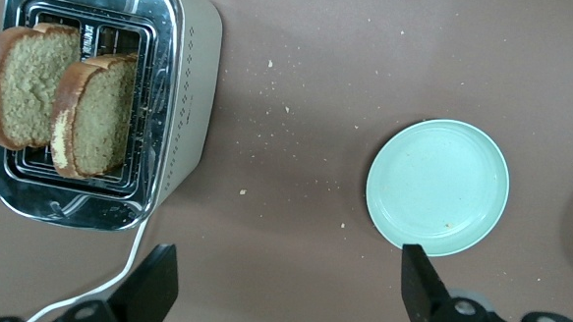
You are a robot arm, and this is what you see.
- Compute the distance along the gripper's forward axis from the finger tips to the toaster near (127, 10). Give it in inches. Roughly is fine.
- about 7 in
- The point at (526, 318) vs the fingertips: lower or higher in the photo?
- lower
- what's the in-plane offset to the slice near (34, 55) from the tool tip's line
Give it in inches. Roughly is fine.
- left 9 in, up 4 in
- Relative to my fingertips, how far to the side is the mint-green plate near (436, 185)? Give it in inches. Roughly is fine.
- right 7 in
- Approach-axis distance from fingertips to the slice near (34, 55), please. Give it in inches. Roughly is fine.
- about 6 in
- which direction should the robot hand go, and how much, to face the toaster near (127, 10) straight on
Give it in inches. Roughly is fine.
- left 6 in, up 5 in
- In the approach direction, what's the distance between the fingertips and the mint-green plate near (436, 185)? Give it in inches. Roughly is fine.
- about 15 in
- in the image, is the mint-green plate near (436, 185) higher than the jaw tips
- yes
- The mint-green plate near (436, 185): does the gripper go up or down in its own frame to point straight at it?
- down
